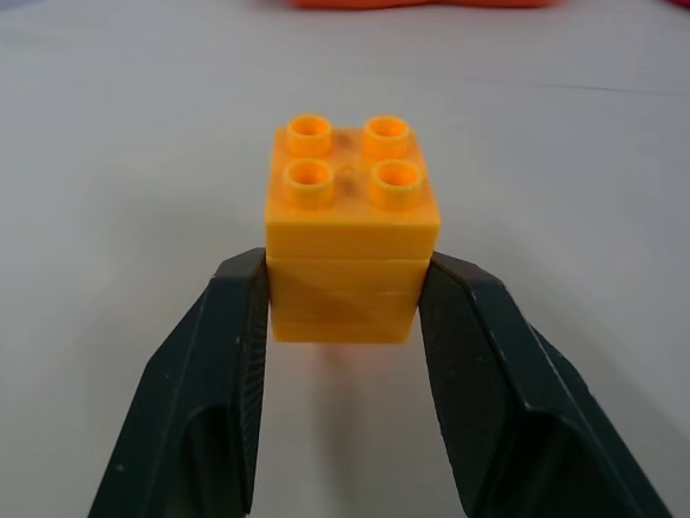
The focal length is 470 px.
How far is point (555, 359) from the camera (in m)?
0.06
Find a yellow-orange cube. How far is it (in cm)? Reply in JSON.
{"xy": [352, 228], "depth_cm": 8.4}
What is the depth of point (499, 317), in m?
0.07
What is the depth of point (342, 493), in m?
0.09
